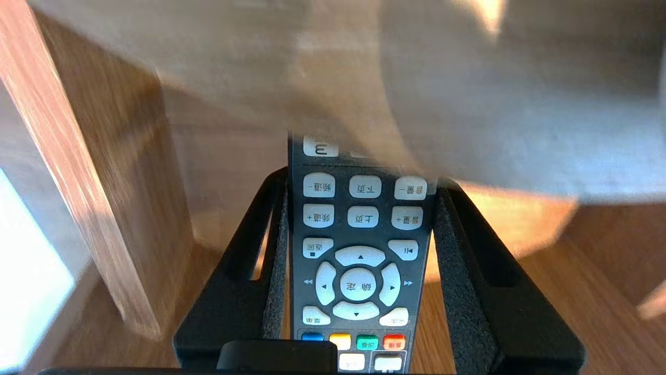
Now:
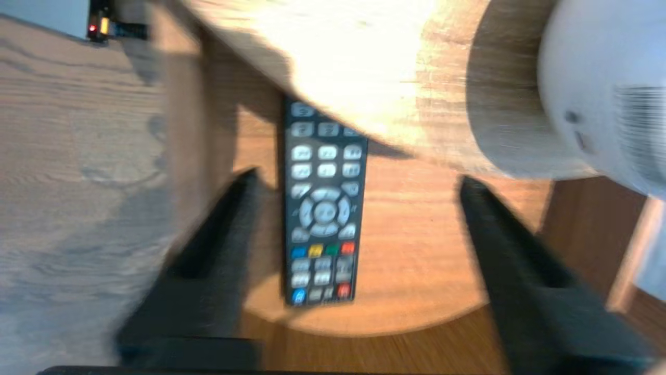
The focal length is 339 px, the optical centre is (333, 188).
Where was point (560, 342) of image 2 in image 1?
on the gripper
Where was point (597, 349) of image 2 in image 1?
on the gripper
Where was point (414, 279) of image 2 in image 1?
hidden
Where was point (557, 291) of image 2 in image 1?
on the gripper
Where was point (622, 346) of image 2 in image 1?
on the gripper
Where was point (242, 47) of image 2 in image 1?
moved
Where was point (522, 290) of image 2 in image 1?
on the gripper
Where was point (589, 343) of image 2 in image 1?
on the gripper
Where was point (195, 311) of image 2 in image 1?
on the gripper
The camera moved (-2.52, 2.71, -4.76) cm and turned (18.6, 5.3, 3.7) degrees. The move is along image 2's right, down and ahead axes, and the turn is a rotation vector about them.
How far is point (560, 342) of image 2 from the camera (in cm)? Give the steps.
Match in image 1: it moves with the camera, so can't triangulate
Depth ~ 6.4 cm
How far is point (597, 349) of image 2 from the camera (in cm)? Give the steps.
Match in image 1: it moves with the camera, so can't triangulate
Depth ~ 6.2 cm
